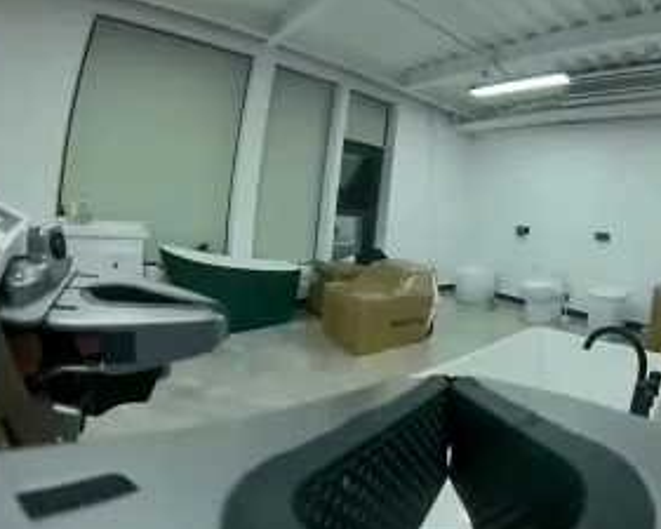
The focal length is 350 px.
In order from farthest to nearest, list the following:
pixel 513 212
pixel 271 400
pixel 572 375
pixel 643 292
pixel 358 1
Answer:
pixel 513 212 > pixel 643 292 > pixel 358 1 > pixel 271 400 > pixel 572 375

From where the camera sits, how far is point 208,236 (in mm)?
3704

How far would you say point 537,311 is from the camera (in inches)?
137.42

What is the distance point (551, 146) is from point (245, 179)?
3.659m

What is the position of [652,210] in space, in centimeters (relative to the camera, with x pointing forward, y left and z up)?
(270.1, -335.0, 48.7)

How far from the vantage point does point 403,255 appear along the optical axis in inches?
183.26

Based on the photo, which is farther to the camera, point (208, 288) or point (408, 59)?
point (408, 59)

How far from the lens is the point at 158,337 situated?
0.653 ft

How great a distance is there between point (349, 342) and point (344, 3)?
283.0cm

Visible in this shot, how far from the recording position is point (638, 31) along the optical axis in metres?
1.581

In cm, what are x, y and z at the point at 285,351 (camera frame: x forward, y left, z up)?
(288.8, 35.7, -67.3)

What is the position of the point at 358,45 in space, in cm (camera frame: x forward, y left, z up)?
(340.0, -18.1, 230.3)

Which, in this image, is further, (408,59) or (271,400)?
(408,59)

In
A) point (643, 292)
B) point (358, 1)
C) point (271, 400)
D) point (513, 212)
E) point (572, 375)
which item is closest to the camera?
point (572, 375)

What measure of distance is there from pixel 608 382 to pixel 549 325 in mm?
2353

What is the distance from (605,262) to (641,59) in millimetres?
2299

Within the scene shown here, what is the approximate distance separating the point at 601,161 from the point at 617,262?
1.237m

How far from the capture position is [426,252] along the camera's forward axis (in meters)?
4.817

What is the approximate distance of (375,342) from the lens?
9.374ft

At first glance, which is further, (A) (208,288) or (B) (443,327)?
(B) (443,327)

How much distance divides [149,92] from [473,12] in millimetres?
3017

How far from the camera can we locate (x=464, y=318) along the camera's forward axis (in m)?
3.783

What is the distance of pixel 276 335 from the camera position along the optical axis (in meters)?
3.222
